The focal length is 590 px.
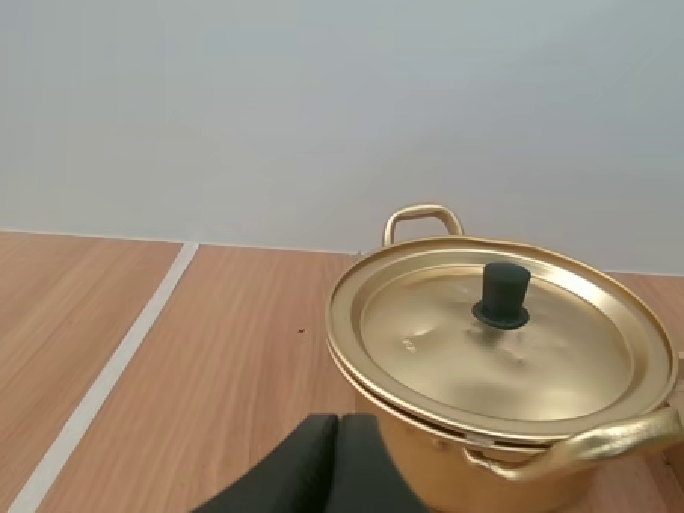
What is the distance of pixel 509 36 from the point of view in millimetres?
407

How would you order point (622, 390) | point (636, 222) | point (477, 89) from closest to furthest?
point (622, 390) < point (477, 89) < point (636, 222)

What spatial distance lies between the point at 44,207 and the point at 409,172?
0.978ft

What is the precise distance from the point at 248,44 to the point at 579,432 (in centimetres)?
34.4

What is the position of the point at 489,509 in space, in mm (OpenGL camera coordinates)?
(65, -112, -248)

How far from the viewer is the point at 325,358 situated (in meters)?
0.373

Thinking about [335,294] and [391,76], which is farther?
[391,76]

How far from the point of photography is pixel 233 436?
0.312 m

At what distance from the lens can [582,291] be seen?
12.36 inches

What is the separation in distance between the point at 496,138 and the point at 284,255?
0.637ft

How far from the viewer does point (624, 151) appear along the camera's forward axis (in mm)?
436

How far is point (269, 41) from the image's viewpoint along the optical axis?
0.426 metres

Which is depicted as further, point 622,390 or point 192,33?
point 192,33

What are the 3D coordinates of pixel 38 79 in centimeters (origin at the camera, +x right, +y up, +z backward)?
(-21.7, 12.7, -45.4)

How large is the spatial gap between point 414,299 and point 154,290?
0.223 meters

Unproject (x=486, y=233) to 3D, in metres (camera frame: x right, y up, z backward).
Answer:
(0.120, 0.019, -0.479)

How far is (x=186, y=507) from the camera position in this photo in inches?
10.66

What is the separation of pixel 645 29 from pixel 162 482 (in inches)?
16.32

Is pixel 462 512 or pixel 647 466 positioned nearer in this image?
pixel 462 512

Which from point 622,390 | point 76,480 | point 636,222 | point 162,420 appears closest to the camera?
point 622,390

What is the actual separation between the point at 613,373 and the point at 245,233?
12.91 inches

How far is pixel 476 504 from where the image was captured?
248 mm

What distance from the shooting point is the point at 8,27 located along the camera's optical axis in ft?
1.441
